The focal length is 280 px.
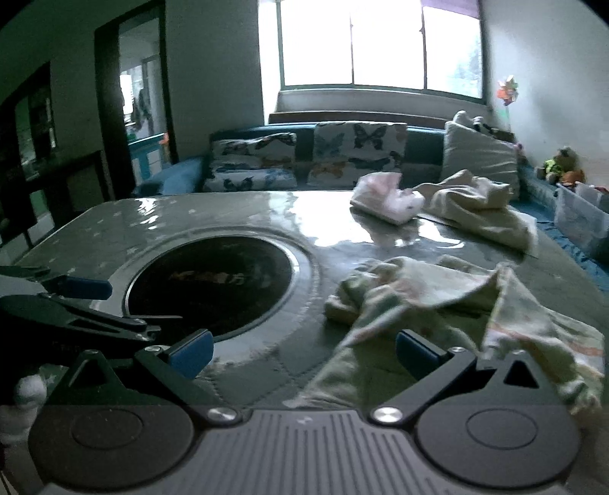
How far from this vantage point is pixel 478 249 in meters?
0.385

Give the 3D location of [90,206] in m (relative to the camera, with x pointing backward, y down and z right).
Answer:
(-2.396, -0.624, -2.328)

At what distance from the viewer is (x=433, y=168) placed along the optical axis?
1.724 meters

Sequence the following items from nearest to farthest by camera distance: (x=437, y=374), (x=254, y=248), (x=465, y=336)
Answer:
(x=437, y=374)
(x=465, y=336)
(x=254, y=248)

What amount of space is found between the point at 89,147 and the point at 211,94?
1.471 m

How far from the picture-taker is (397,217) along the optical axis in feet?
1.478

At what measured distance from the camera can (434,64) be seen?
204.6cm

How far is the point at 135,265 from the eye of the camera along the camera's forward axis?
15.34 inches

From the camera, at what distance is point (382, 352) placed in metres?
0.198

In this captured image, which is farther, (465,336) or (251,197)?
(251,197)

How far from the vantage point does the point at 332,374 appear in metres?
0.170

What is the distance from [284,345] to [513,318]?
211 mm

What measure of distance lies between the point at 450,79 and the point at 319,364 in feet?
9.910

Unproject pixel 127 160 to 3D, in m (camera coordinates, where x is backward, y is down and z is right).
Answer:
(-2.356, -1.052, -1.803)

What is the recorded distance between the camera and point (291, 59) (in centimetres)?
222.5

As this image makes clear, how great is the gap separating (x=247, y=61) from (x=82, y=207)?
2.370m

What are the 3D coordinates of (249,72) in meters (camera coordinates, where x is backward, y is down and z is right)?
(-1.716, -1.401, -0.399)

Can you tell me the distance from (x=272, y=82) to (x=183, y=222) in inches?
84.04

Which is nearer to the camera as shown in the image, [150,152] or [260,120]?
[260,120]

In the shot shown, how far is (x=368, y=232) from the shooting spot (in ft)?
1.456

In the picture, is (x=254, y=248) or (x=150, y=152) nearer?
(x=254, y=248)

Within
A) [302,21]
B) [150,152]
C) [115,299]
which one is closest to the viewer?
[115,299]

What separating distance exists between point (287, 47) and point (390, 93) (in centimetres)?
109.2
